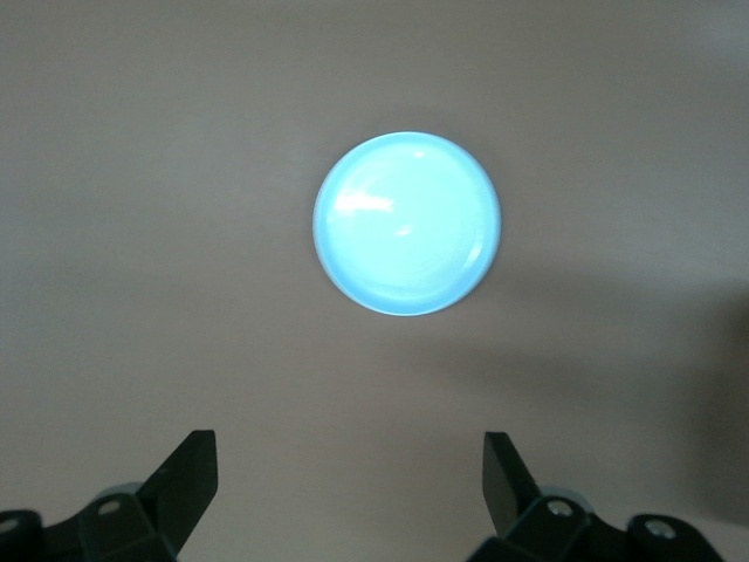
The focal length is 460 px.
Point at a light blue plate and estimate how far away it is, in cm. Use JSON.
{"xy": [406, 221], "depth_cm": 47.4}
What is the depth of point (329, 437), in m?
0.515
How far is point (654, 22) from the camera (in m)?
0.431
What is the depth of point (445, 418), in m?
0.498
